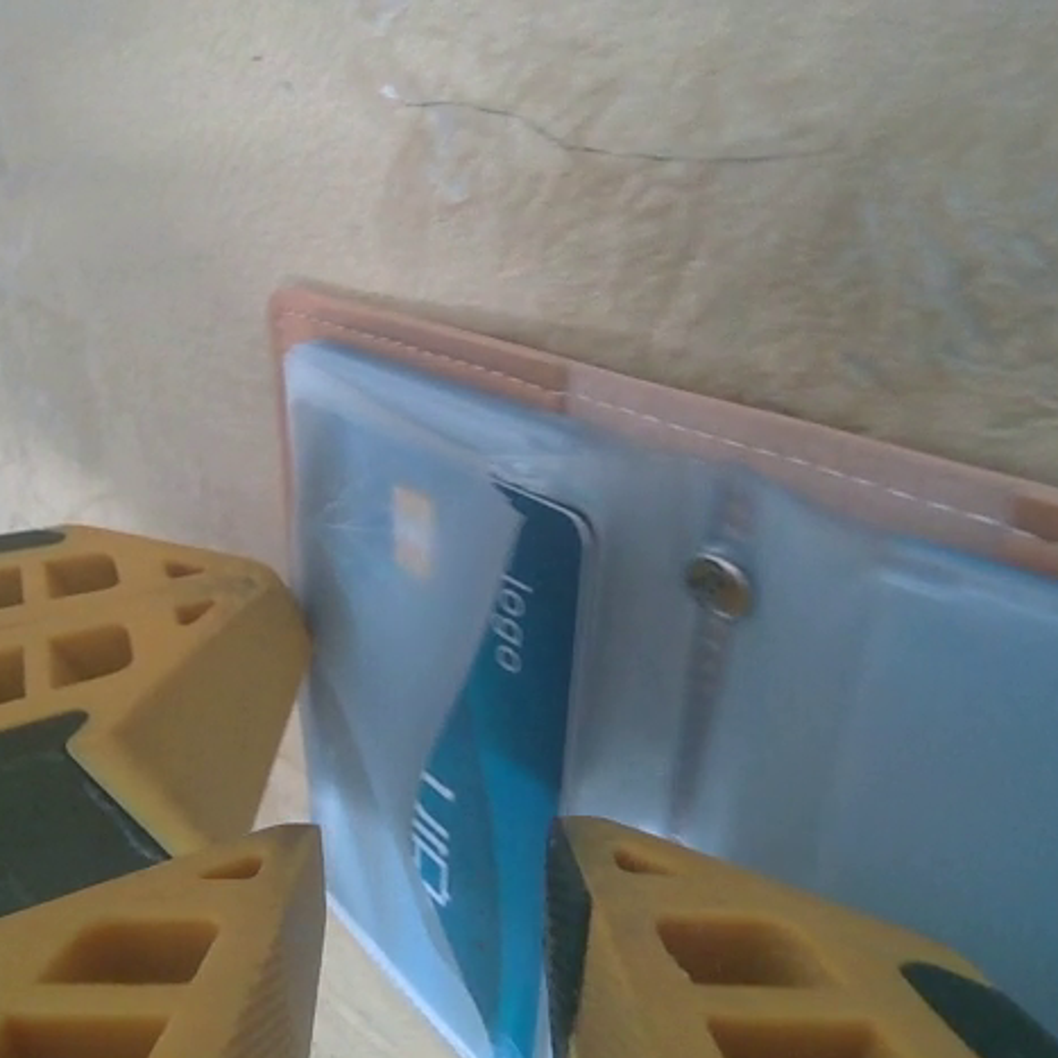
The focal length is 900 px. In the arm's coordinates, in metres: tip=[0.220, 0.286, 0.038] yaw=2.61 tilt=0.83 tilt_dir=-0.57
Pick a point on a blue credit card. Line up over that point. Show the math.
Blue credit card: pixel (497, 726)
Going straight down, the gripper lands at: (557, 781)
Error right in the image ≈ -0.009 m
Error up in the image ≈ 0.003 m
Image right, in the arm's axes = (cos(yaw), sin(yaw)) = (cos(2.61), sin(2.61)) = (-0.862, 0.507)
Image up, in the arm's axes = (-sin(yaw), cos(yaw)) = (-0.507, -0.862)
Move = error right × image right + error up × image up = -0.009 × (-0.862, 0.507) + 0.003 × (-0.507, -0.862) = (0.006, -0.007) m
Target = tip + move = (0.220, 0.286) + (0.006, -0.007) = (0.226, 0.279) m
Length of the move = √(0.006² + (-0.007)²) = 0.009 m
Lined up before moving (within 0.02 m)? 0.009 < 0.02, so yes
